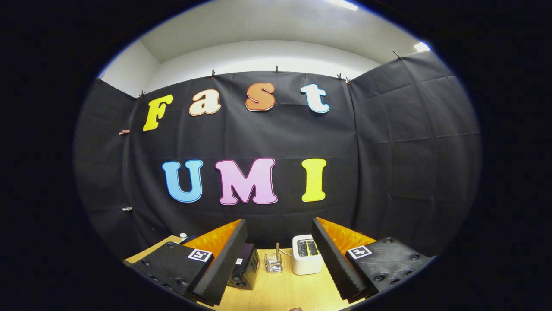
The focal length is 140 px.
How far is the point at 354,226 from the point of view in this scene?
872 mm

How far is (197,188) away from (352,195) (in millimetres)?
1053

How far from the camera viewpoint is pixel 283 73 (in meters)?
0.917

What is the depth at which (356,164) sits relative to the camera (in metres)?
0.931

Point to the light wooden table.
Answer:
(284, 294)

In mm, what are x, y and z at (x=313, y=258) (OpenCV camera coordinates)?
(119, 400, 378)

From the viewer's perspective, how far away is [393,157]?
69.1 centimetres

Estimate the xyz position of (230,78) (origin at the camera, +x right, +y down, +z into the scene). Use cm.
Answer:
(-37.5, -71.1, 83.8)

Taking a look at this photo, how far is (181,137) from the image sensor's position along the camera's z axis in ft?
2.532

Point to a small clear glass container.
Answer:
(273, 262)

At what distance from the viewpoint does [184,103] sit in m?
0.783

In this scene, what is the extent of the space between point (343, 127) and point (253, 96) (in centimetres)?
69.7

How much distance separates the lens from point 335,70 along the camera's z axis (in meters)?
1.055

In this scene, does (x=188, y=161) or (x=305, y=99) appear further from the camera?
(x=305, y=99)

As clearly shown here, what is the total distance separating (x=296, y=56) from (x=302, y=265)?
1735mm

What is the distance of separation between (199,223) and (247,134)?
0.755 meters

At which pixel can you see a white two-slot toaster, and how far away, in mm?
(306, 255), 407 mm

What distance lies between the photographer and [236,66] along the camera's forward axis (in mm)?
896

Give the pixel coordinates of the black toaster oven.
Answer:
(245, 270)
